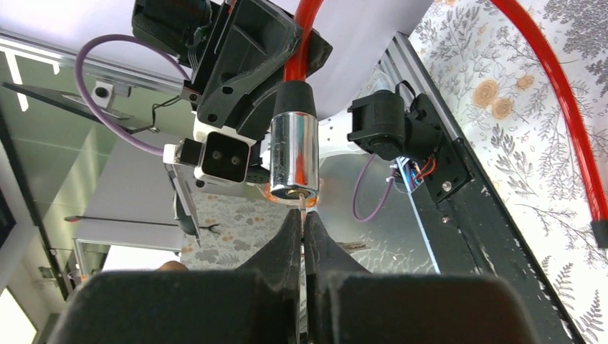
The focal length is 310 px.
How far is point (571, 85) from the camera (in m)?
0.334
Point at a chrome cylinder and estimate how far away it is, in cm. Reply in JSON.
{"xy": [294, 125], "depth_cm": 15.5}
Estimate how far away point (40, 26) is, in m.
0.605
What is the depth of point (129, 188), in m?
2.114
